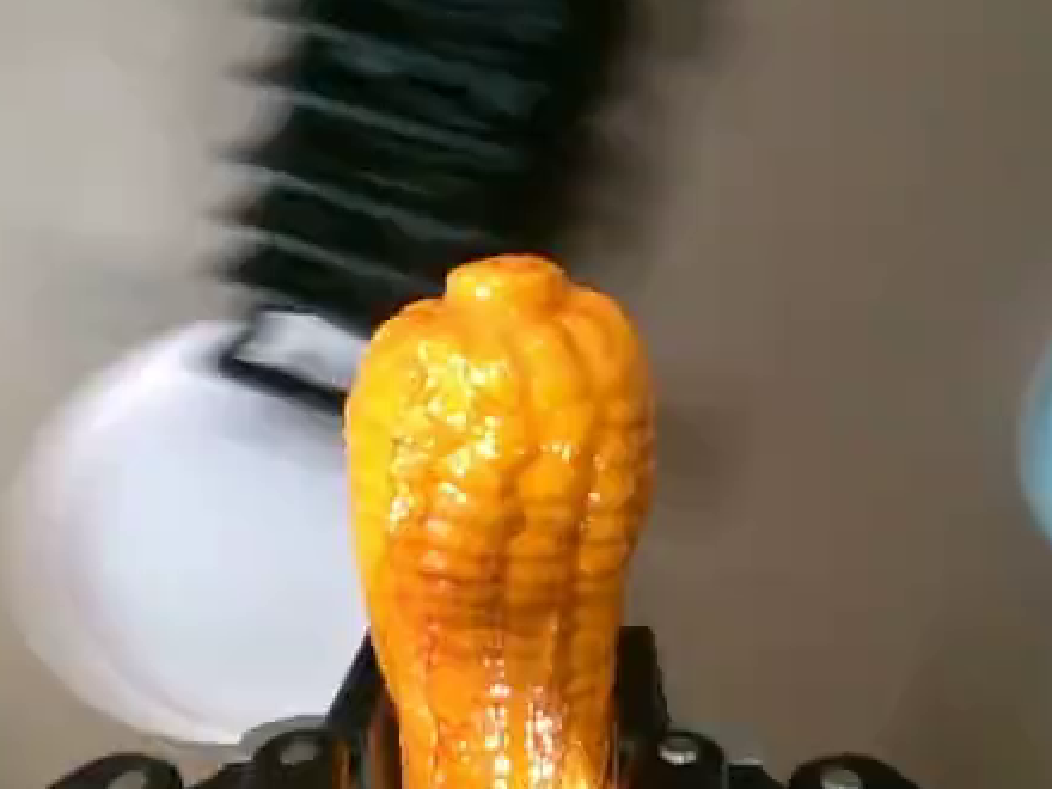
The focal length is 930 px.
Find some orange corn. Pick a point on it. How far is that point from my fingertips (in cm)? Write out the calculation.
Where the fingertips would meet: pixel (514, 667), depth ≈ 15.6 cm
Orange corn: pixel (500, 405), depth ≈ 11.7 cm
Ahead = object depth − fingertip depth = 11.7 − 15.6 = -3.9 cm
Right of the fingertips ≈ 0.0 cm
Down from the fingertips ≈ -4.7 cm
Distance = √(ahead² + right² + down²) = √((-3.9)² + 0.0² + (-4.7)²) = 6.1 cm
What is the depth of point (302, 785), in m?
0.10
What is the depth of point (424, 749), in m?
0.13
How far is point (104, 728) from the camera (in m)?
0.55
